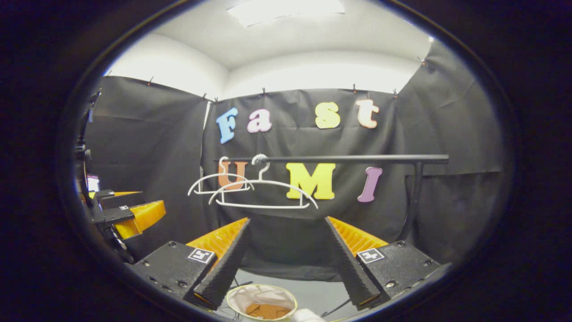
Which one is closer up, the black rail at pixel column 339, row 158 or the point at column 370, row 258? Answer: point at column 370, row 258
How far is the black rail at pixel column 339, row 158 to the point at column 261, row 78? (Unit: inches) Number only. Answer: 86.1
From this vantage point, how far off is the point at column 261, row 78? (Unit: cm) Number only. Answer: 181.7
